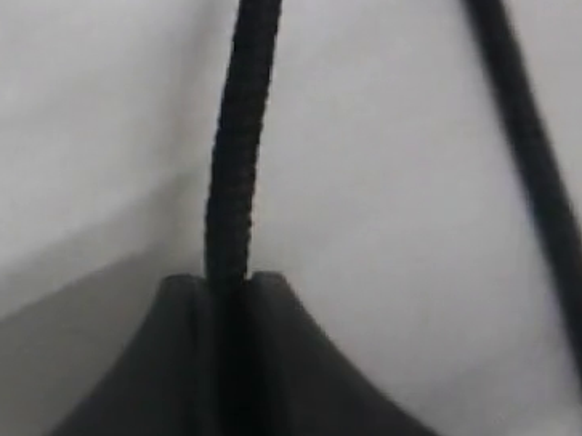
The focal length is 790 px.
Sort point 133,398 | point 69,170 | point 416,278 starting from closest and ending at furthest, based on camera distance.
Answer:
point 133,398 → point 69,170 → point 416,278

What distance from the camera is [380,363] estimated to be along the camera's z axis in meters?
0.161

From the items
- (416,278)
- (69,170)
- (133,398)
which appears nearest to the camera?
(133,398)

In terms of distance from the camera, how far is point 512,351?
0.550 ft

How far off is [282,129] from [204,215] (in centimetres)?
2.2

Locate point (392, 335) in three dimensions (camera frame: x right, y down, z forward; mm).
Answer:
(20, 23, 160)

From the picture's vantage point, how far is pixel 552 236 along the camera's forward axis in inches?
6.48

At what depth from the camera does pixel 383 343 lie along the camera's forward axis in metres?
0.160

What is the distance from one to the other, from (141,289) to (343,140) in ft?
0.155

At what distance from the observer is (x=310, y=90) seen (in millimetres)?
147

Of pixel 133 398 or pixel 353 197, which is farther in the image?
pixel 353 197

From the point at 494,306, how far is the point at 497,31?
0.179ft

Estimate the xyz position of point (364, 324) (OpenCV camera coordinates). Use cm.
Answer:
(1.4, 2.1, 15.9)

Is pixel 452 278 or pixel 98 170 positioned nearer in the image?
pixel 98 170

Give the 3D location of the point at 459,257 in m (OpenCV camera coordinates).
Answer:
(0.033, 0.008, 0.161)

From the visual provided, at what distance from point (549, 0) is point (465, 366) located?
7.4cm

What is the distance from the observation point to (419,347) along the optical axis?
16.2 cm

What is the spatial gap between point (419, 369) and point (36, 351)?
0.075 metres

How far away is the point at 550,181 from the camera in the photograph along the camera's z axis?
162 mm

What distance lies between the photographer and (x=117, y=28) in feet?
0.446

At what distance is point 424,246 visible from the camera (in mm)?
159

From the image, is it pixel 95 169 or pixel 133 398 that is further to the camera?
pixel 95 169
